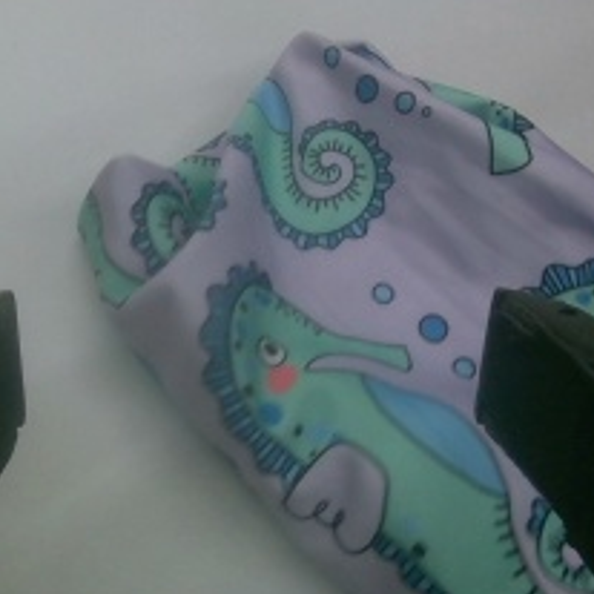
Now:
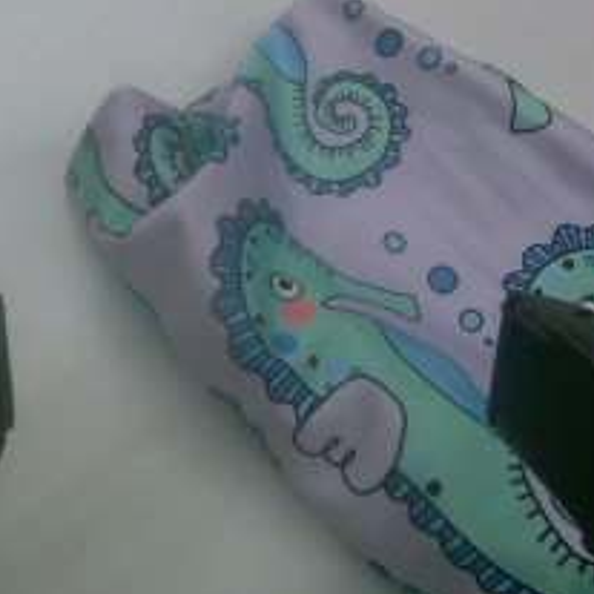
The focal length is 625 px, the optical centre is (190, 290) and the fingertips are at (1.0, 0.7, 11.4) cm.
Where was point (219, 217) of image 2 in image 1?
[209, 286]
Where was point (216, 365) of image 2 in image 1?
[213, 430]
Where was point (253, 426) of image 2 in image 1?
[250, 487]
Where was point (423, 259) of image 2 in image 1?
[412, 309]
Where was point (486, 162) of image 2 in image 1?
[469, 206]
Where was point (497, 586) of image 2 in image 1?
out of view
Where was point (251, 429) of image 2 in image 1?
[248, 490]
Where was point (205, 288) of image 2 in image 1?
[195, 362]
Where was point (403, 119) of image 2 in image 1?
[386, 165]
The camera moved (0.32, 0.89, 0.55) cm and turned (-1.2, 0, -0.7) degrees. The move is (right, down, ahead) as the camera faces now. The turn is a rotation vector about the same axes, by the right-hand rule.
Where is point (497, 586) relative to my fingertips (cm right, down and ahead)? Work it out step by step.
Same point in image 1: out of view, so can't triangulate
Depth by eye ~ 13.0 cm
Right of the camera = (x - centre x) * depth / focal length = (497 - 190) * 13.0 / 625 = 6.4 cm
Down from the camera = (y - centre y) * depth / focal length = (586 - 290) * 13.0 / 625 = 6.2 cm
From the fingertips = (right, down, depth) - fingertips = (6.4, 6.2, 13.0) - (1.0, 0.7, 11.4) = (5.4, 5.5, 1.6) cm
Is that point where the fingertips would close? no
